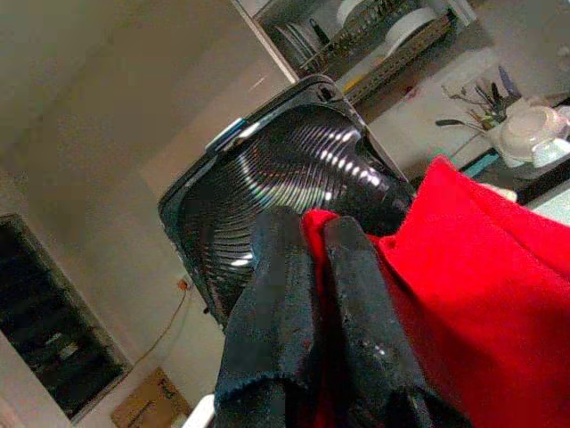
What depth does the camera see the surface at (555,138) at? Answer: 89.9 centimeters
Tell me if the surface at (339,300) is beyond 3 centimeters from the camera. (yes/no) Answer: yes
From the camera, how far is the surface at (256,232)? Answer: 8.4 centimeters
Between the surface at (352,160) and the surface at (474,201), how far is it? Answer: 64.7 centimeters
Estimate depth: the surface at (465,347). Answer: 6.8 centimeters
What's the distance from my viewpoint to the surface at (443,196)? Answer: 8.0 centimeters
